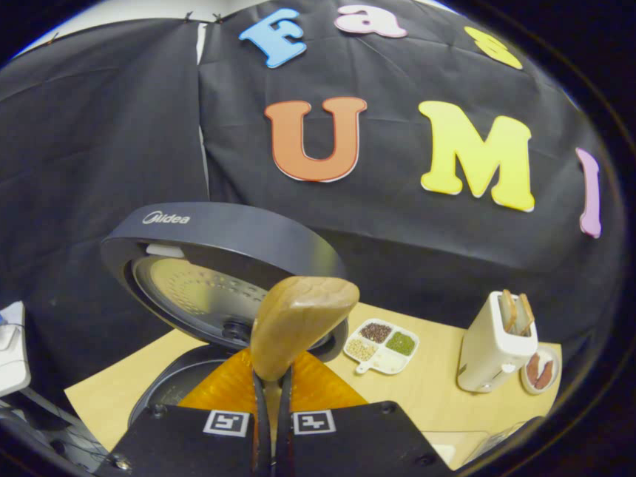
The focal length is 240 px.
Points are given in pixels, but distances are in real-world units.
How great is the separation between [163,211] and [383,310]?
671 mm

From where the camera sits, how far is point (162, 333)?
0.92 metres

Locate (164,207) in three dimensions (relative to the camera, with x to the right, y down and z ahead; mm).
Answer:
(-102, -26, 137)

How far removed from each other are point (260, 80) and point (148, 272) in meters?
0.84

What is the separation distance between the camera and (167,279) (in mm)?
200

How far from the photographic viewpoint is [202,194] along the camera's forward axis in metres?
0.95

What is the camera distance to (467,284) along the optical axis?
0.66 m

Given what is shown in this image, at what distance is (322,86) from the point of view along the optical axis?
61.3 cm

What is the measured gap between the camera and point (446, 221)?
64.9 cm

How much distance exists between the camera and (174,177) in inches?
32.51

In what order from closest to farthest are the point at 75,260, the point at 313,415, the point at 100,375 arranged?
1. the point at 313,415
2. the point at 100,375
3. the point at 75,260

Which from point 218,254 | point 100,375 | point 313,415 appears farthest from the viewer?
point 100,375

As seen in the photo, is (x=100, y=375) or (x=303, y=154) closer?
(x=100, y=375)

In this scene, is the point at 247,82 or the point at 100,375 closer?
the point at 100,375

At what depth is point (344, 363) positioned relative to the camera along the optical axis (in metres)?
0.48

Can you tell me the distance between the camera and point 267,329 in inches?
3.31

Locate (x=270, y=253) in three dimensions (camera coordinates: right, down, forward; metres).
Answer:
(-0.025, 0.009, 0.124)

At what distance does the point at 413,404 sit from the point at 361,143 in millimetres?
759

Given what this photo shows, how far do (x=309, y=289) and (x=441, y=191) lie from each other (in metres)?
0.69

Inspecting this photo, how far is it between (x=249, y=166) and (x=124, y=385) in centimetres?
88.0

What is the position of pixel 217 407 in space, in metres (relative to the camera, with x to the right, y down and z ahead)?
(-0.035, 0.074, 0.064)

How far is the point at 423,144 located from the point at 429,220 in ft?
0.83

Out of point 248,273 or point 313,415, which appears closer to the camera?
point 313,415
